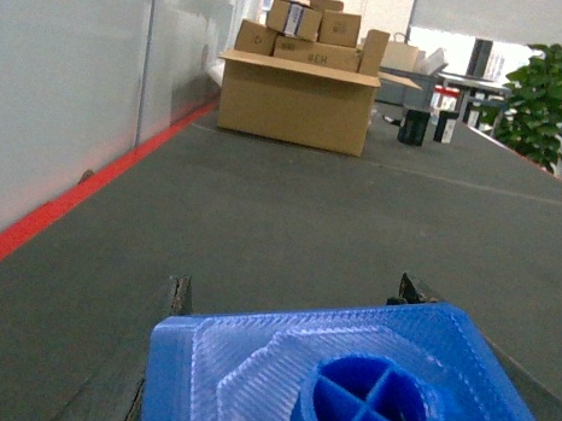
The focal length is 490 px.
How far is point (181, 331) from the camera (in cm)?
6.9
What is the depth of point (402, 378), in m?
0.06
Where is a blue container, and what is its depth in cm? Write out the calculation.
Position in the image: (399, 376)
Endpoints: (146, 376), (505, 376)
Span in pixels = 505 - 146 = 359 px
Real span ≈ 4.8 cm
Distance from the camera = focal length * real span / span in pixels = 490 * 4.8 / 359 = 6.6 cm
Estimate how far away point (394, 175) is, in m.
1.38
